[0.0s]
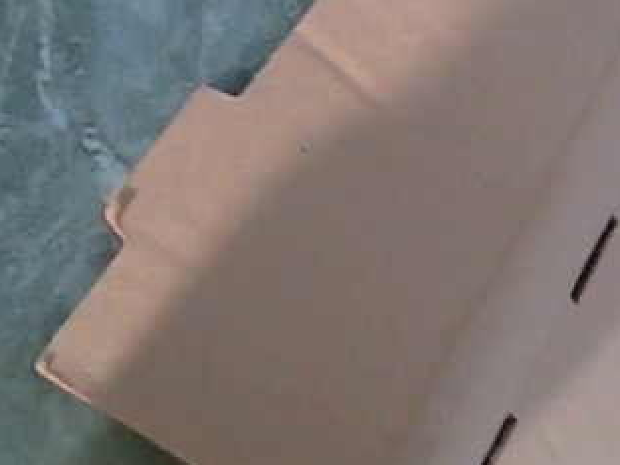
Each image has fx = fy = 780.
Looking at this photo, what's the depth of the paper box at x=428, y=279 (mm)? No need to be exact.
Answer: 115
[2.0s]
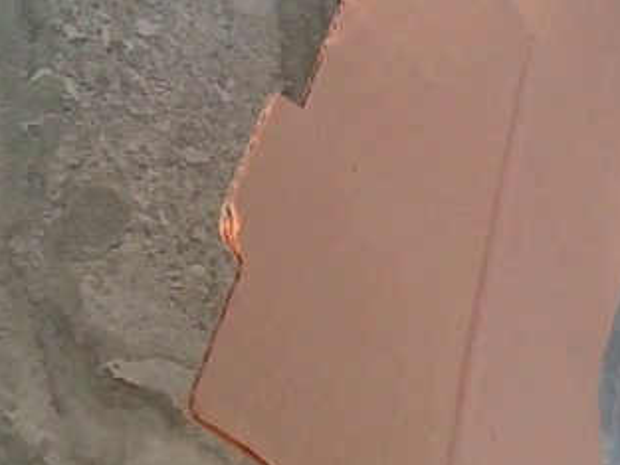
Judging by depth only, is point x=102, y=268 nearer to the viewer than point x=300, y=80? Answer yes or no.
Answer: Yes
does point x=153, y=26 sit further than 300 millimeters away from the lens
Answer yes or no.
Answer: No
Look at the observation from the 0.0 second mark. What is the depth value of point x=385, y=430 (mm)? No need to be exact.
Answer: 112
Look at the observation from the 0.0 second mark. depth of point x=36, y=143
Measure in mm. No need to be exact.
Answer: 78
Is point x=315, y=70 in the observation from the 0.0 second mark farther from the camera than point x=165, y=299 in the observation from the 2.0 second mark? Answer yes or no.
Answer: No
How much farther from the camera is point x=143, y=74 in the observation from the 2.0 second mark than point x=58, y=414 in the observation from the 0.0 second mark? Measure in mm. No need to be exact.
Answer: 52
